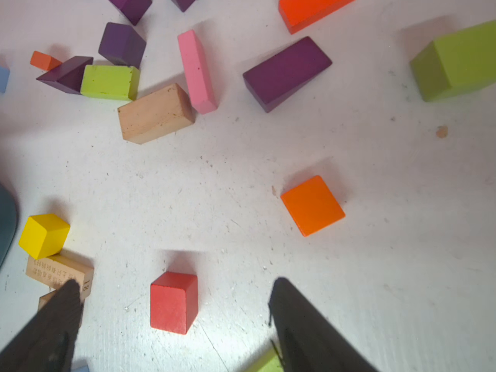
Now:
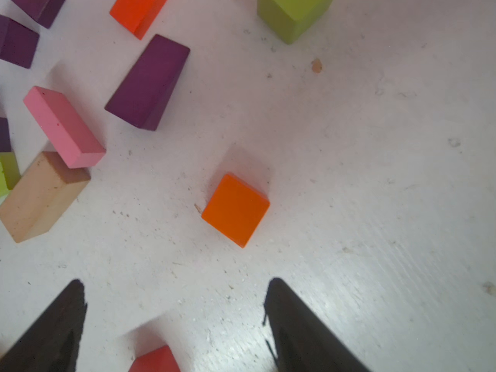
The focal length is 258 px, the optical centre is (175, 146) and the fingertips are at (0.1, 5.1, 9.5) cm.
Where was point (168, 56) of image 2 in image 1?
[310, 59]
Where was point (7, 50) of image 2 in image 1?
out of view
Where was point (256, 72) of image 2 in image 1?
[382, 111]
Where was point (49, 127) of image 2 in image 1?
[190, 67]
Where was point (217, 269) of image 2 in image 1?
[266, 244]
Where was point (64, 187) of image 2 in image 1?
[180, 118]
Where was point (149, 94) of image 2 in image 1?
[282, 82]
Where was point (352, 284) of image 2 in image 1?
[375, 315]
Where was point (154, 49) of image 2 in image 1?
[300, 48]
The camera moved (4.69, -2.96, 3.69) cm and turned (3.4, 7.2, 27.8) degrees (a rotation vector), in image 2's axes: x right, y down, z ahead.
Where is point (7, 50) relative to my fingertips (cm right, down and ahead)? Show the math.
Match in image 1: out of view, so can't triangulate
Estimated depth ≈ 19.8 cm
Right of the camera ≈ -12.9 cm
Down from the camera ≈ -6.9 cm
From the fingertips = (right, down, depth) − fingertips = (-12.9, -6.9, 19.8) − (0.1, 5.1, 9.5) = (-13.0, -12.0, 10.3) cm
Would closing now pinch that exact spot? no
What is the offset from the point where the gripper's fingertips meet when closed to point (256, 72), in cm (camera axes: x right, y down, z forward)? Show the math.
Match in image 1: (382, 111)
Lens distortion: small
Without the rotation = (382, 111) rotated by (-3.4, -7.2, -27.8) degrees = (300, 52)
Shift in x = 300 − 256 = 44 px
Pixels from centre = 300 − 175 = 125 px
Depth = (focal length × move right − pixels from centre × move ahead) / shift = (258 × 4.69 − 125 × 3.69) / 44 = (1210.02 − 461.25) / 44 = 748.77 / 44 = 17.0 cm
Right of the camera ≈ 5.4 cm
Down from the camera ≈ -4.6 cm
From the fingertips = (right, down, depth) − fingertips = (5.4, -4.6, 17.0) − (0.1, 5.1, 9.5) = (5.3, -9.7, 7.5) cm
Would closing now pinch that exact spot? no
